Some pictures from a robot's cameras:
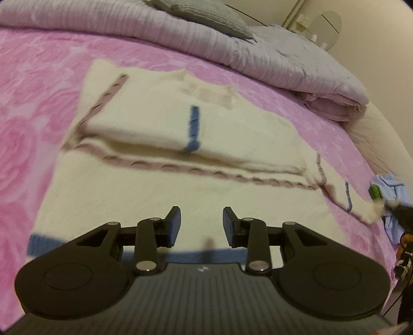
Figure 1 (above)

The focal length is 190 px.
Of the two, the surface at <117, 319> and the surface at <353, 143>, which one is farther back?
The surface at <353, 143>.
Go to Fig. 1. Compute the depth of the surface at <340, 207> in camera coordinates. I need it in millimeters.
364mm.
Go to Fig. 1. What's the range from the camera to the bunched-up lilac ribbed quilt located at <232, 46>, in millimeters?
535mm.
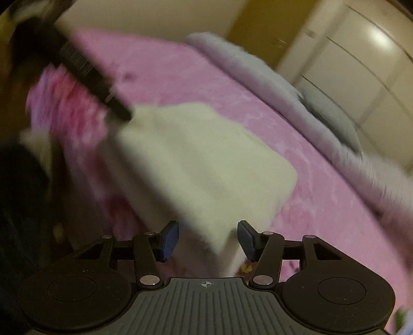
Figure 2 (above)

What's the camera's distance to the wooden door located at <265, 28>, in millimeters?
1641mm.
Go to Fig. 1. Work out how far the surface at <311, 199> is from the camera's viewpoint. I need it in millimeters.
299mm.
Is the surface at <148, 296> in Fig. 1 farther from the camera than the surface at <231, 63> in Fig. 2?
No.
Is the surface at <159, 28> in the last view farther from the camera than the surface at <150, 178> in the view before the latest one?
Yes.
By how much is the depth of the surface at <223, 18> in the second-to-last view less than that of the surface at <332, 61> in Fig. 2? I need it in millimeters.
858mm.
